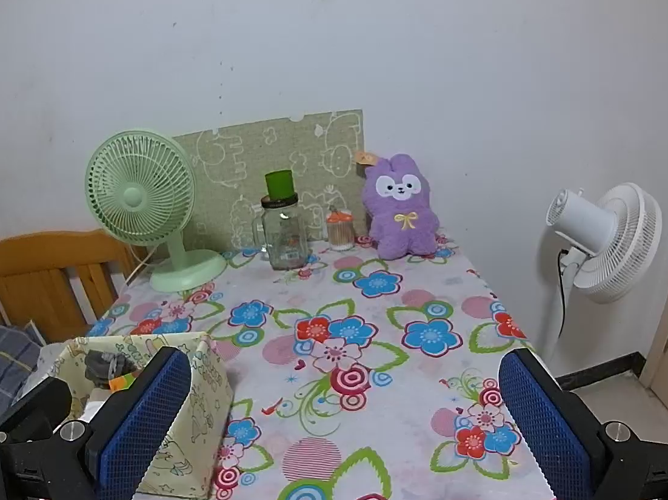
The true width of the purple plush toy at (395, 194) is 12.0 cm.
The photo places the purple plush toy at (395, 194) at a depth of 72.0 cm.
The real-world distance between the white fan at (614, 235) and the purple plush toy at (395, 194) is approximately 49.6 cm.
